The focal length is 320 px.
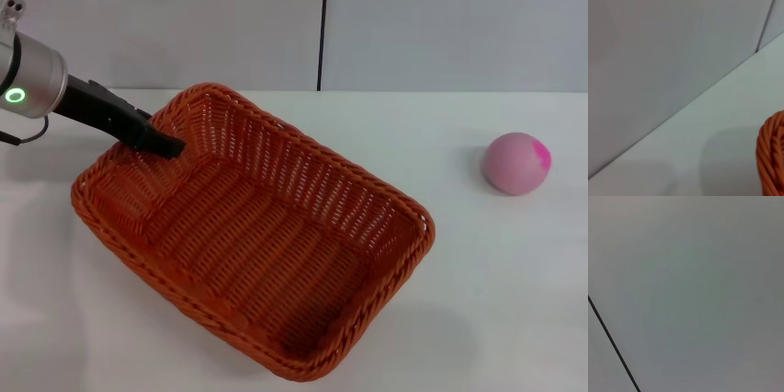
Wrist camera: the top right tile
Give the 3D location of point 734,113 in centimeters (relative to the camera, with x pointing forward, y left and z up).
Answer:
(31.8, -4.8, -1.5)

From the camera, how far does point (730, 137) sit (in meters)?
0.304

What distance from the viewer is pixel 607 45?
17.2 centimetres

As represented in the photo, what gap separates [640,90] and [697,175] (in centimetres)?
10.1

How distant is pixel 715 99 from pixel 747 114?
0.036m

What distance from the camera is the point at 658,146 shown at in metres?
0.297

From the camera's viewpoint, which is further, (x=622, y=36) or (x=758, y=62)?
(x=758, y=62)

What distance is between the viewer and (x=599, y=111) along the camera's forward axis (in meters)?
0.213

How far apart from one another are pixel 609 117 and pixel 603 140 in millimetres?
29

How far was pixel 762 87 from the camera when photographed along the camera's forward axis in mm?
336

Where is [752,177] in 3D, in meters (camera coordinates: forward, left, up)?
(0.283, -0.059, -0.071)

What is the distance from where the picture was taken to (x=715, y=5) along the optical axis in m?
0.221

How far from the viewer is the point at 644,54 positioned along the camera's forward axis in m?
0.203

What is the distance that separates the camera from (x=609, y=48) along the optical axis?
175mm

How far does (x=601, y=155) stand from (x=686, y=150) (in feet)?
0.246

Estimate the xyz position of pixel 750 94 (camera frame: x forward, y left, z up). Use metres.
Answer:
(0.331, -0.067, 0.003)

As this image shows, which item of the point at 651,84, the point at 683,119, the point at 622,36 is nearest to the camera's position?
the point at 622,36

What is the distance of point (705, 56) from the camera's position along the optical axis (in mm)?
270

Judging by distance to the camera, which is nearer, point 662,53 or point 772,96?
point 662,53

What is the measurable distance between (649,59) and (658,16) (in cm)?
3.4

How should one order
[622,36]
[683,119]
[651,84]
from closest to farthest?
[622,36] → [651,84] → [683,119]

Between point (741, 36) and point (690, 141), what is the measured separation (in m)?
0.109

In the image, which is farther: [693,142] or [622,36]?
[693,142]
